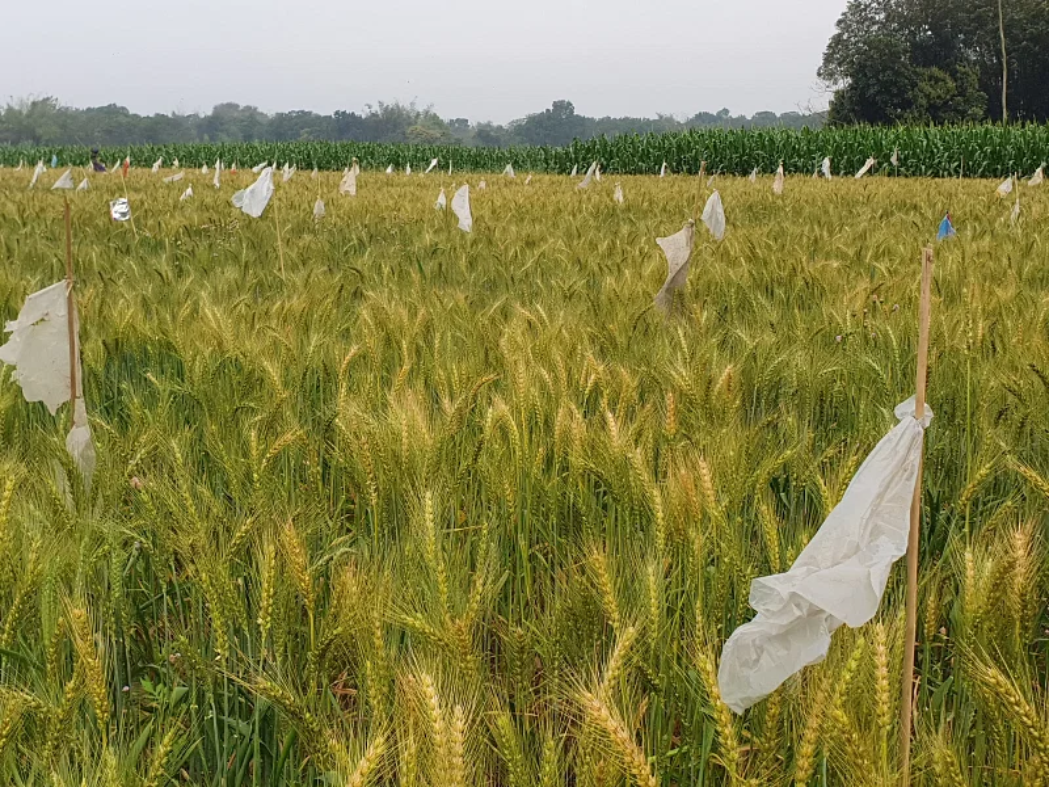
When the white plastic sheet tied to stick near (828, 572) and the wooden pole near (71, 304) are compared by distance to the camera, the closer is the white plastic sheet tied to stick.
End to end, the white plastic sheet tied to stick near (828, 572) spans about 0.47 m.
